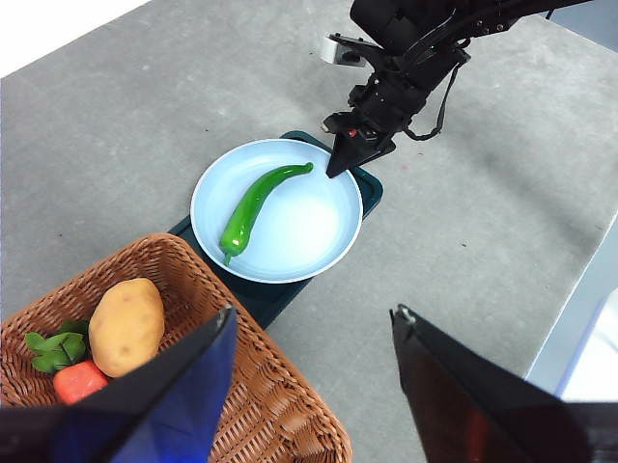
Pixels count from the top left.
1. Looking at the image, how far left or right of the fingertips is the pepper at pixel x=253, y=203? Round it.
left: 0.08m
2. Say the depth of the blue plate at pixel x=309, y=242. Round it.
0.52m
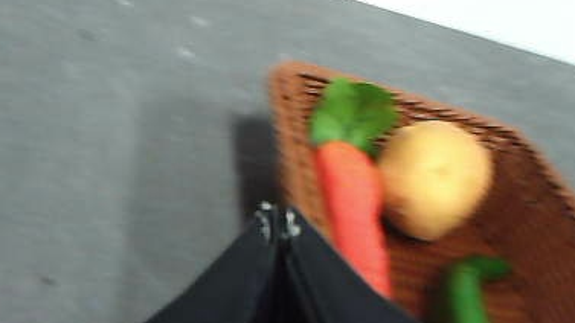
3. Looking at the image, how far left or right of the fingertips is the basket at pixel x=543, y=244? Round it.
right: 0.16m
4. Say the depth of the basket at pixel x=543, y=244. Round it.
0.42m
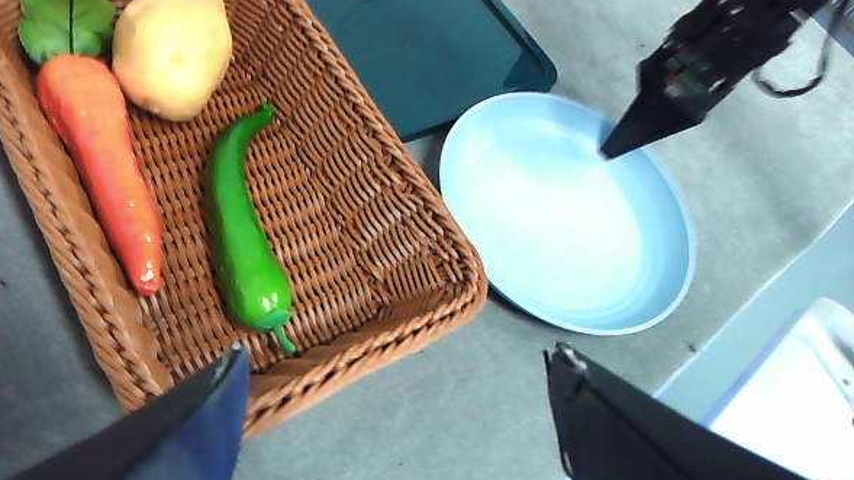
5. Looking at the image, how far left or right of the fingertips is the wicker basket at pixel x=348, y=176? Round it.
left: 0.03m
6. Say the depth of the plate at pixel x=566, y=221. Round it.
0.49m
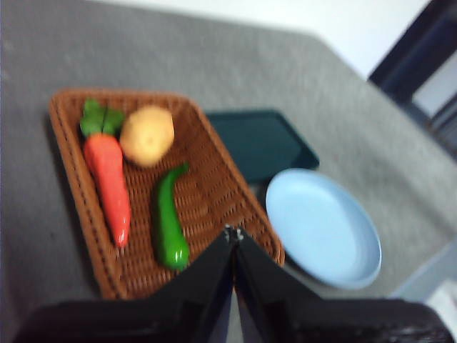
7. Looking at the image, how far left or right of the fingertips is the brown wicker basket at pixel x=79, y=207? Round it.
left: 0.14m
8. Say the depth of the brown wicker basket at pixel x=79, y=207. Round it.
0.30m
